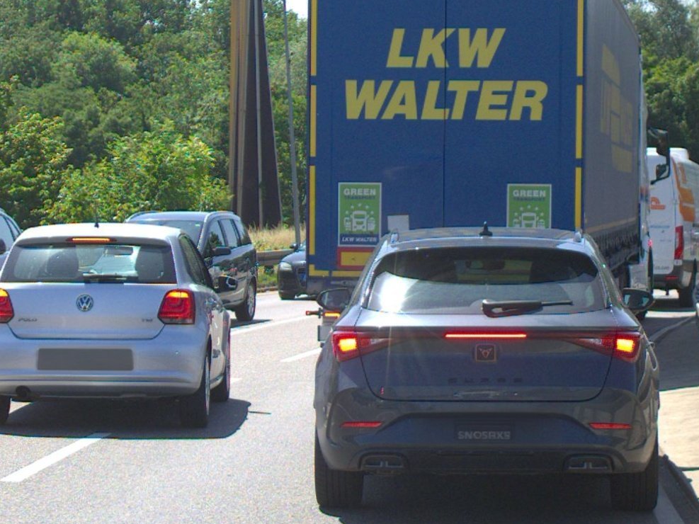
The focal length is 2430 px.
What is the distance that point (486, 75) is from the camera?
22.1 metres

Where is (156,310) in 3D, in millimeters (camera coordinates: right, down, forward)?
(-1328, 330, 16640)

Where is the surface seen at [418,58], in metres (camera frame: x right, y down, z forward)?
(0.62, -1.84, 22.19)

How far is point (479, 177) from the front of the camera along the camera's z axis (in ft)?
72.6

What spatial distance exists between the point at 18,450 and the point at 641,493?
15.6 ft

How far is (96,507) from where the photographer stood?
490 inches

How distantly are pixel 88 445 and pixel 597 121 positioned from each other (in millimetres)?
7462

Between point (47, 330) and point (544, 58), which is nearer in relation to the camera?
point (47, 330)

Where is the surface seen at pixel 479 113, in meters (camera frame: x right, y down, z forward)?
(1.18, -1.34, 22.14)

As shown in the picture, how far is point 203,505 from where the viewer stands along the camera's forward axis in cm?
1269

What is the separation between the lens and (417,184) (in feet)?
73.0

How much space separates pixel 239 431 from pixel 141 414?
27.2 inches

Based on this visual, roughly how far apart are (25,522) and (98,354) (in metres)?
4.90

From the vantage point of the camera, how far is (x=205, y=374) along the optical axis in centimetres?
1672

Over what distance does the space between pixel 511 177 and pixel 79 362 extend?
6.62m

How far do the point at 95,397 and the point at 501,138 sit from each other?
657 centimetres

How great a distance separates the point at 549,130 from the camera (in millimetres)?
22032

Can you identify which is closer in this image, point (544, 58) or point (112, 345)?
point (112, 345)

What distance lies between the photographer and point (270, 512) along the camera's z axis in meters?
12.3

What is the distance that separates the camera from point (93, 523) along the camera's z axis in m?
11.9
